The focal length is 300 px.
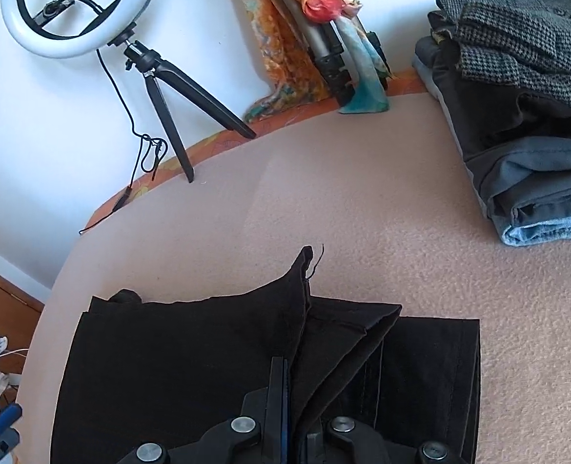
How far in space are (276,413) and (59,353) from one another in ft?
1.472

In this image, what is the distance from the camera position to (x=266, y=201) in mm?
270

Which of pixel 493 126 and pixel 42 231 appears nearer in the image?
pixel 493 126

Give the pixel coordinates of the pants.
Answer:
(165, 362)

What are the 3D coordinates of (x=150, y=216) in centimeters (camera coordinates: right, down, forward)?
(-19.1, -2.8, 39.7)

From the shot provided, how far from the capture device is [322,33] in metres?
0.250

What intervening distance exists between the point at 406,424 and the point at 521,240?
122 millimetres

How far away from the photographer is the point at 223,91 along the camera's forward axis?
41.0 centimetres

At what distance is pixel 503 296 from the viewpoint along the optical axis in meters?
0.124

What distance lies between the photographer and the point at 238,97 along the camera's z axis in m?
0.417

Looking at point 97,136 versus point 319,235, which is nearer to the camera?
point 319,235

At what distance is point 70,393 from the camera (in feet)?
0.673

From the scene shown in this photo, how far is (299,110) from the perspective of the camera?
365 mm

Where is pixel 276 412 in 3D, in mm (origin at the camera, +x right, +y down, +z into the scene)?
(-2, 52, 76)

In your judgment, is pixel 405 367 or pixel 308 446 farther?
pixel 405 367

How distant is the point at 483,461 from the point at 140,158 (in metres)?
0.642

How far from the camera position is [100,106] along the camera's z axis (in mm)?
438

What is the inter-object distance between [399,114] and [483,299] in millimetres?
201
